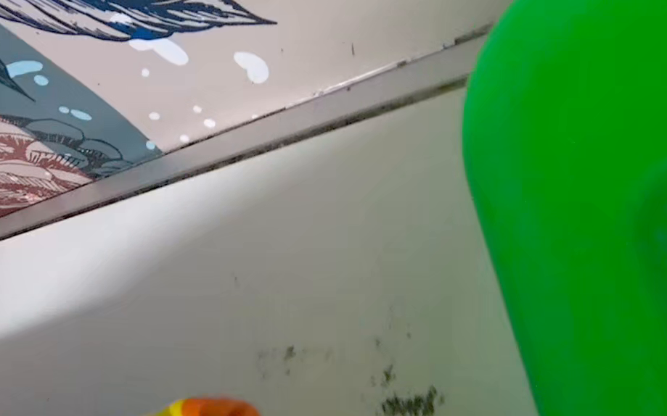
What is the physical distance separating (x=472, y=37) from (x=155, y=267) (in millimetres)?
239

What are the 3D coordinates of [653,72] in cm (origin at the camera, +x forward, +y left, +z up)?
(19.0, -10.3, 4.4)

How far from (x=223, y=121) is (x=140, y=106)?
0.208ft

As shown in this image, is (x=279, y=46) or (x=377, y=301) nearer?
(x=377, y=301)

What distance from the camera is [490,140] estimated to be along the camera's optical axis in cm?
15.7

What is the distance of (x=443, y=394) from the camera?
0.767 feet

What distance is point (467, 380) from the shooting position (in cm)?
23.2

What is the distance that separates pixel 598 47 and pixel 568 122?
2.4cm

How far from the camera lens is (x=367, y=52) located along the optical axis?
31.0cm

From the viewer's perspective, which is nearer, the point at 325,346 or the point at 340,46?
the point at 325,346

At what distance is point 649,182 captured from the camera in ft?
0.716

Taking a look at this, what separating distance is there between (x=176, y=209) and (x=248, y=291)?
8.6 cm

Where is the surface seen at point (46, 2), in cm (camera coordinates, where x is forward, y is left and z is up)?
(25.1, 16.8, 11.4)

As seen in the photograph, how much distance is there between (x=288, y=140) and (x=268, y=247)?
0.230ft

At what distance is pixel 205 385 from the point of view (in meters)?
0.279

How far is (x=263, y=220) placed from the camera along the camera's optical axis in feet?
0.979

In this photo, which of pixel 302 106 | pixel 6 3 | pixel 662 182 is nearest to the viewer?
pixel 662 182

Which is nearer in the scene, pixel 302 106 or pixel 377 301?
pixel 377 301

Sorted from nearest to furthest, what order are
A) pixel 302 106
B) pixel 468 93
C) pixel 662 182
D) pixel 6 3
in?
1. pixel 468 93
2. pixel 662 182
3. pixel 6 3
4. pixel 302 106

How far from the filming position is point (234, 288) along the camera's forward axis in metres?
0.292

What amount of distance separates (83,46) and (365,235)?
8.17 inches

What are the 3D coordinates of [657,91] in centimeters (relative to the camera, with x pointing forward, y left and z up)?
(19.6, -10.7, 3.9)

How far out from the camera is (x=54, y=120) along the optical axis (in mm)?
342
